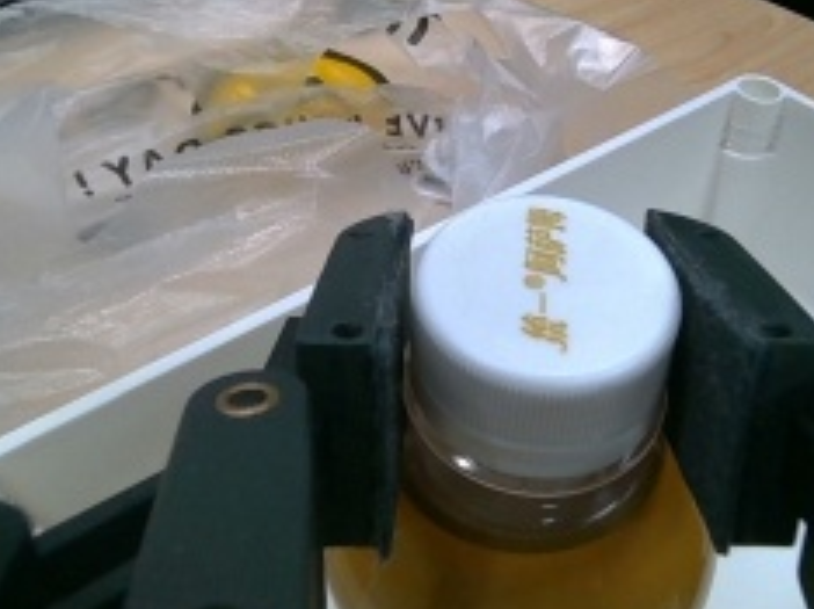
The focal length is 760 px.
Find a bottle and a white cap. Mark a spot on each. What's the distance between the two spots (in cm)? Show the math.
Bottle: pixel (554, 555), depth ≈ 7.8 cm
White cap: pixel (558, 384), depth ≈ 7.0 cm
Offset across the image ≈ 1.9 cm
Depth offset = 7.8 − 7.0 = 0.8 cm
Total distance = √(offset across the image² + depth offset²) = √(1.9² + 0.8²) = 2.1 cm
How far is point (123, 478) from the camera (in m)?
0.19
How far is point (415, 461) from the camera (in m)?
0.08
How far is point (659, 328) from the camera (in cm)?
7.7
